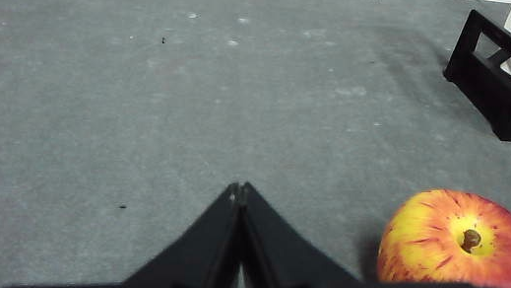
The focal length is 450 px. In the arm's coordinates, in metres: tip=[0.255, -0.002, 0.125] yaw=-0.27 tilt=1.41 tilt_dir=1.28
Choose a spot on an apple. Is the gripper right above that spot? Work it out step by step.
Apple: pixel (445, 235)
Going straight down, the gripper lands: below the picture
Error right in the picture ~ 0.101 m
Error up in the picture ~ 0.045 m
Picture right, in the arm's axes = (cos(yaw), sin(yaw)) = (cos(-0.27), sin(-0.27)) = (0.964, -0.267)
Picture up, in the arm's axes = (-sin(yaw), cos(yaw)) = (0.267, 0.964)
Move = error right * picture right + error up * picture up = 0.101 * (0.964, -0.267) + 0.045 * (0.267, 0.964) = (0.109, 0.016) m
Goal = tip + move = (0.255, -0.002) + (0.109, 0.016) = (0.364, 0.014) m
Length of the move = sqrt(0.109**2 + 0.016**2) = 0.110 m
Lined up (within 0.02 m)? 0.110 >= 0.02, so no
